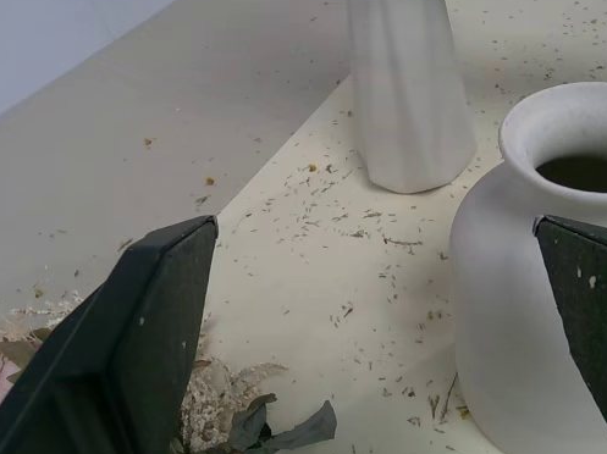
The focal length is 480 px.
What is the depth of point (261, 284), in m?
0.28
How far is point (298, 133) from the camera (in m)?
0.38
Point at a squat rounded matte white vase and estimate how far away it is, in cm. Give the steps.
Pixel: (414, 128)
Edge pixels: (351, 74), (454, 52)
Apparent size = √((454 − 351)² + (74 − 52)²) = 105 px
Physical size ≈ 5.7 cm
Depth = focal length × physical size / apparent size = 480 × 5.7 / 105 = 26.1 cm
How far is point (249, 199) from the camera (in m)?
0.34
